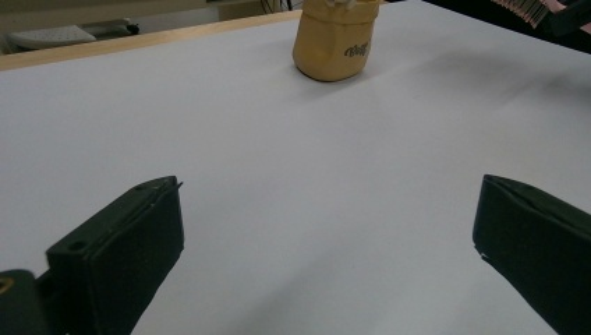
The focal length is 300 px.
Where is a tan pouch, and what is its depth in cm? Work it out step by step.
Pixel: (333, 39)
Endpoints: (299, 29), (370, 45)
Apparent size = √((370 - 299)² + (45 - 29)²) = 73 px
Real size ≈ 7.5 cm
Distance from the camera = focal length · real size / apparent size = 300 · 7.5 / 73 = 30.8 cm
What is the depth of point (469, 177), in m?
0.231
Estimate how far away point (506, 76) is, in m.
0.379
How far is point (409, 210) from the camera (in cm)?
20.2
